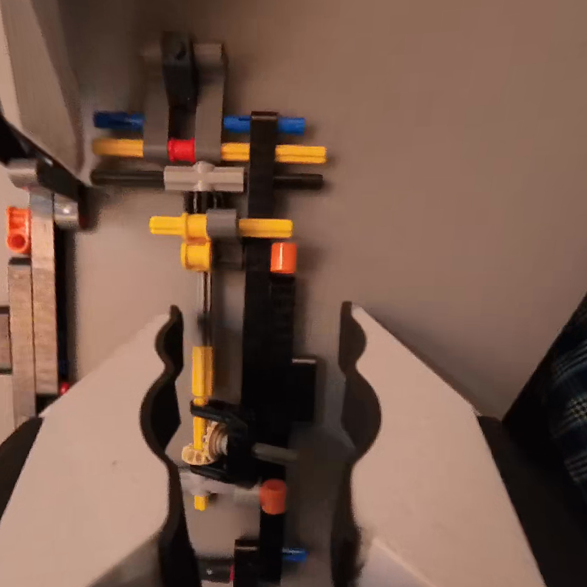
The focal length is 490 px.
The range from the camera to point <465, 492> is 75 mm.
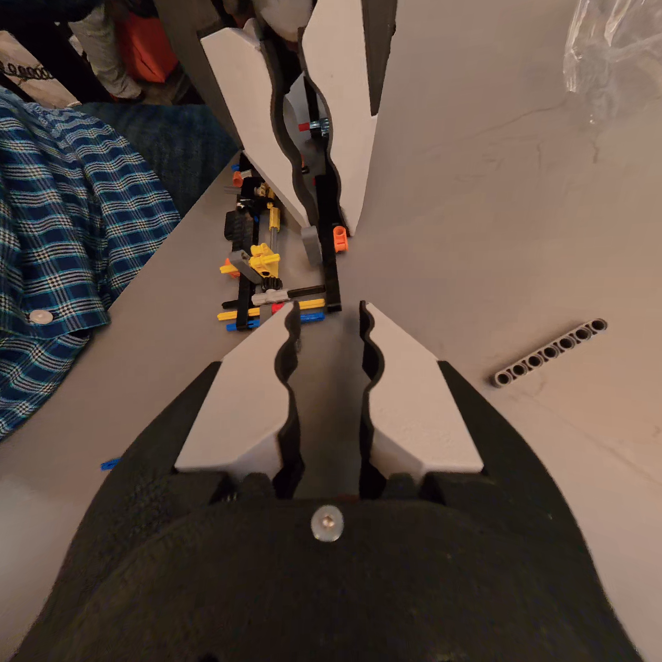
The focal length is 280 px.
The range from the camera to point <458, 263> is 159 mm.
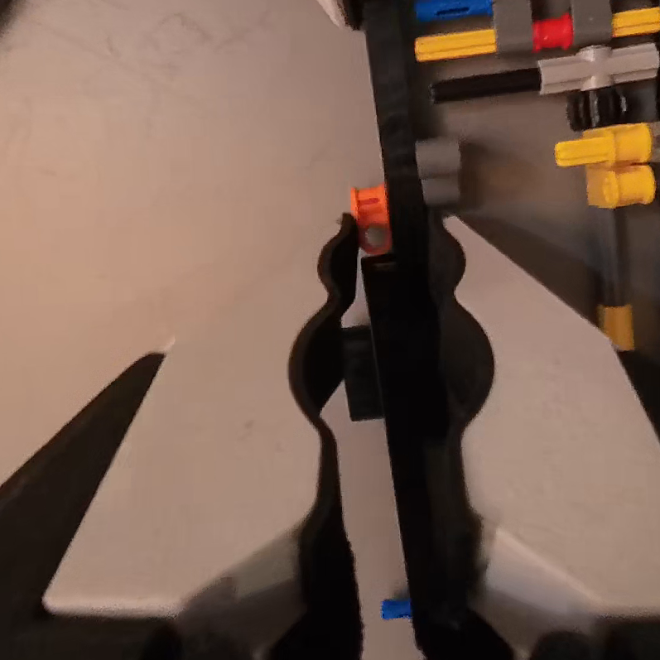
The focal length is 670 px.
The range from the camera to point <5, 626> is 67 mm.
